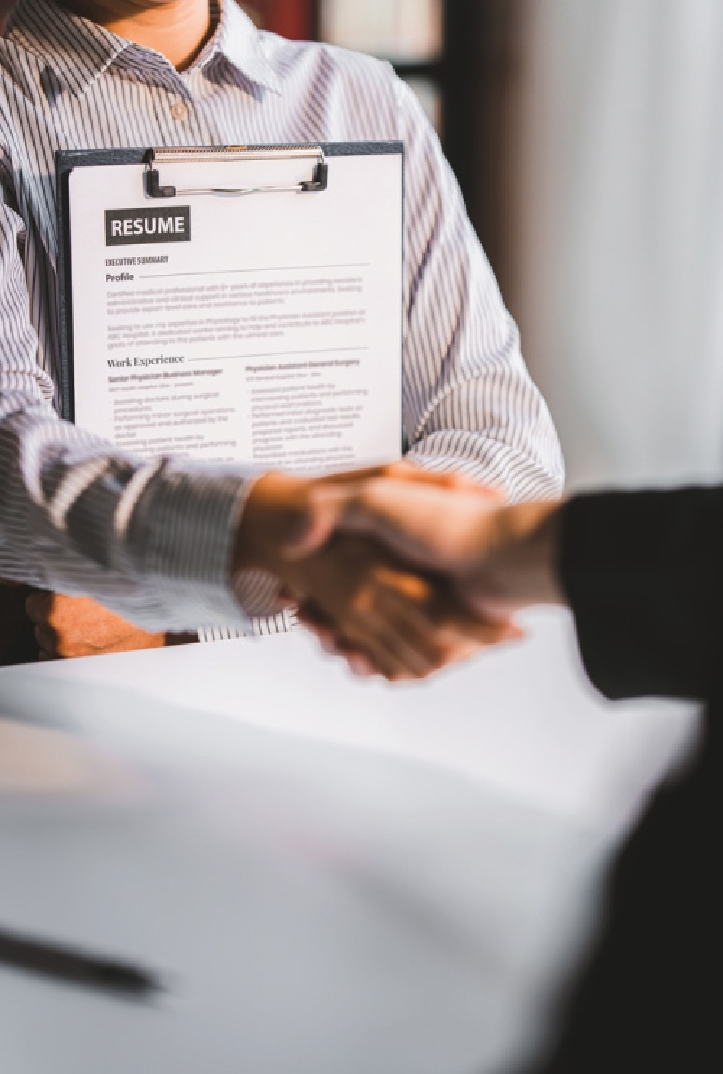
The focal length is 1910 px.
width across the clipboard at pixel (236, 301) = 23 cm
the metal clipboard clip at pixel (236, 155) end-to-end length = 12 cm
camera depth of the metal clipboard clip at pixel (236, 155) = 124 cm
